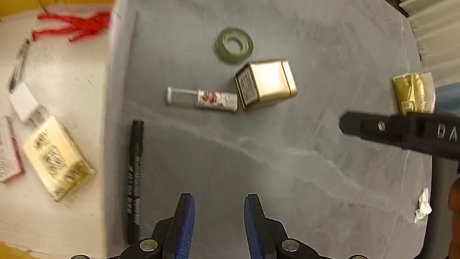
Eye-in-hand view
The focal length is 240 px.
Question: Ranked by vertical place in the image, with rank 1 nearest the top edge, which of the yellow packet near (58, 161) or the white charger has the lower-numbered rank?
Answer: the white charger

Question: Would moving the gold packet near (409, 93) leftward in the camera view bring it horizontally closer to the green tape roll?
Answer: yes

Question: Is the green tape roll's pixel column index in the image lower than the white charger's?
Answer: no

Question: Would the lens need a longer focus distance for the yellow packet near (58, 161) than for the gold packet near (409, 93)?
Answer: no

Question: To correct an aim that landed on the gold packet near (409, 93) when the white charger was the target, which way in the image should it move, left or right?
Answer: left

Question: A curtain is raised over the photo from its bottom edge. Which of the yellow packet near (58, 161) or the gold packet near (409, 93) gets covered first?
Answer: the yellow packet

